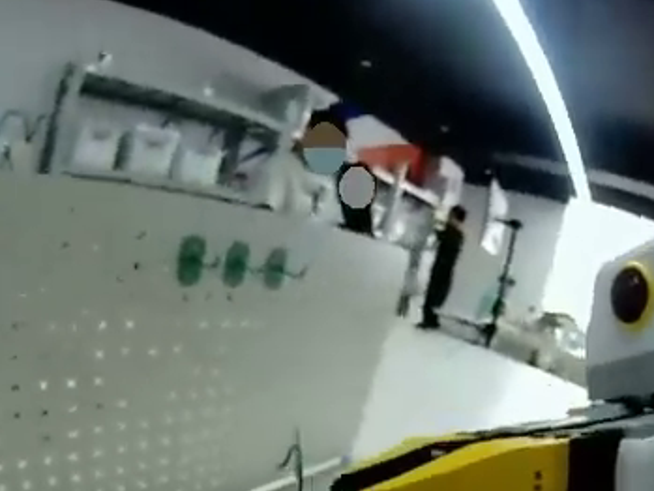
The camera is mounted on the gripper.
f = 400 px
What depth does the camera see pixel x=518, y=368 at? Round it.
1.65 metres.
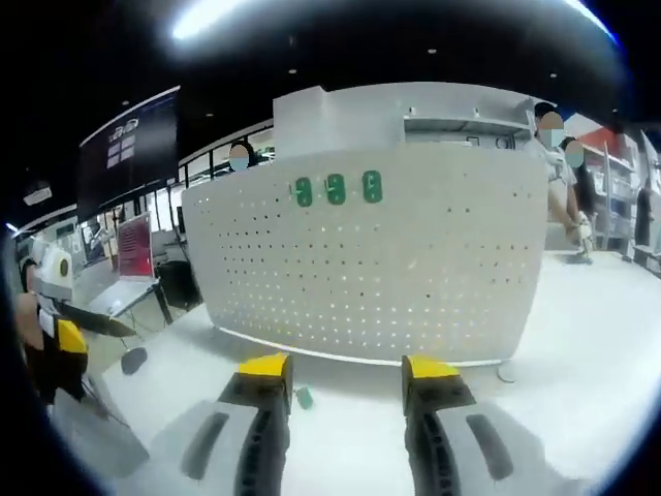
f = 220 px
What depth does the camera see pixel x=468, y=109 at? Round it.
1.97 metres.
